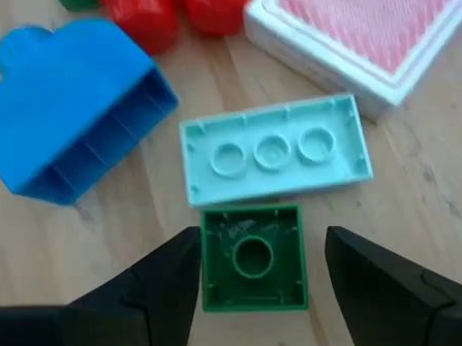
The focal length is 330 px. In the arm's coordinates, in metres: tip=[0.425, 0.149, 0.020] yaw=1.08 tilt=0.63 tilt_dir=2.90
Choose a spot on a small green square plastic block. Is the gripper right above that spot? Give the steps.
Small green square plastic block: at (251, 269)
Going straight down, the gripper lands at: (263, 239)
Gap right in the picture ≈ -0.004 m
Gap up in the picture ≈ -0.010 m
Picture right, in the arm's axes = (cos(yaw), sin(yaw)) = (cos(1.08), sin(1.08)) = (0.471, 0.882)
Picture up, in the arm's axes = (-sin(yaw), cos(yaw)) = (-0.882, 0.471)
Move = gap right × picture right + gap up × picture up = -0.004 × (0.471, 0.882) + (-0.010) × (-0.882, 0.471) = (0.007, -0.008) m
Target = tip + move = (0.425, 0.149) + (0.007, -0.008) = (0.432, 0.141) m
Length of the move = √(0.007² + (-0.008)²) = 0.011 m
Lined up (within 0.02 m)? 0.011 < 0.02, so yes
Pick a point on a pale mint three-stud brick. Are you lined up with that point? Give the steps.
Pale mint three-stud brick: at (276, 151)
Going straight down, the gripper lands at: (263, 239)
Gap right in the picture ≈ 0.005 m
Gap up in the picture ≈ 0.031 m
Picture right, in the arm's axes = (cos(yaw), sin(yaw)) = (cos(1.08), sin(1.08)) = (0.471, 0.882)
Picture up, in the arm's axes = (-sin(yaw), cos(yaw)) = (-0.882, 0.471)
Move = gap right × picture right + gap up × picture up = 0.005 × (0.471, 0.882) + 0.031 × (-0.882, 0.471) = (-0.025, 0.019) m
Target = tip + move = (0.425, 0.149) + (-0.025, 0.019) = (0.400, 0.168) m
Length of the move = √((-0.025)² + 0.019²) = 0.031 m
Lined up (within 0.02 m)? 0.031 ≥ 0.02, so no
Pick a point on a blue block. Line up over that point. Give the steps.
Blue block: at (68, 108)
Going straight down, the gripper lands at: (263, 239)
Gap right in the picture ≈ -0.062 m
Gap up in the picture ≈ 0.041 m
Picture right, in the arm's axes = (cos(yaw), sin(yaw)) = (cos(1.08), sin(1.08)) = (0.471, 0.882)
Picture up, in the arm's axes = (-sin(yaw), cos(yaw)) = (-0.882, 0.471)
Move = gap right × picture right + gap up × picture up = -0.062 × (0.471, 0.882) + 0.041 × (-0.882, 0.471) = (-0.065, -0.035) m
Target = tip + move = (0.425, 0.149) + (-0.065, -0.035) = (0.360, 0.114) m
Length of the move = √((-0.065)² + (-0.035)²) = 0.074 m
Lined up before the move (within 0.02 m)? 0.074 ≥ 0.02, so no
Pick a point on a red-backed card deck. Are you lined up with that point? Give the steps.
Red-backed card deck: at (369, 32)
Going straight down, the gripper lands at: (263, 239)
Gap right in the picture ≈ 0.039 m
Gap up in the picture ≈ 0.071 m
Picture right, in the arm's axes = (cos(yaw), sin(yaw)) = (cos(1.08), sin(1.08)) = (0.471, 0.882)
Picture up, in the arm's axes = (-sin(yaw), cos(yaw)) = (-0.882, 0.471)
Move = gap right × picture right + gap up × picture up = 0.039 × (0.471, 0.882) + 0.071 × (-0.882, 0.471) = (-0.044, 0.068) m
Target = tip + move = (0.425, 0.149) + (-0.044, 0.068) = (0.381, 0.217) m
Length of the move = √((-0.044)² + 0.068²) = 0.081 m
Lined up (within 0.02 m)? 0.081 ≥ 0.02, so no
